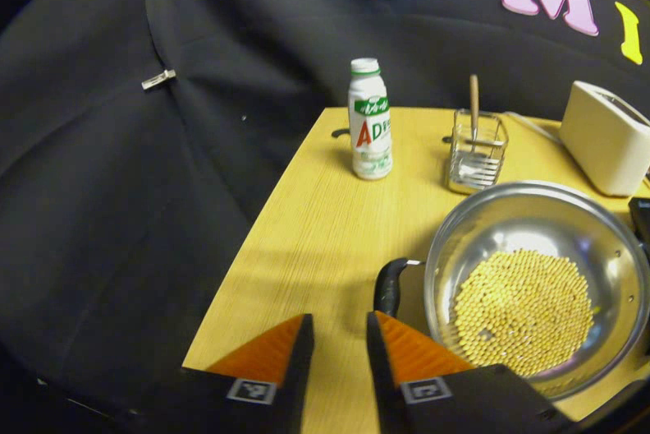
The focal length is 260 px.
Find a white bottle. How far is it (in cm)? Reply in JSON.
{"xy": [369, 118], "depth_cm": 31.8}
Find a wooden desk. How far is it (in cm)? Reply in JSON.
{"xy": [322, 225], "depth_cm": 32.1}
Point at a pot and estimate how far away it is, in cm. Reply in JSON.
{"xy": [539, 281], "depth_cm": 21.6}
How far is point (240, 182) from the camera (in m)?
0.742
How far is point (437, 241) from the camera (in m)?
0.208
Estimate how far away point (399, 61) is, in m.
0.552
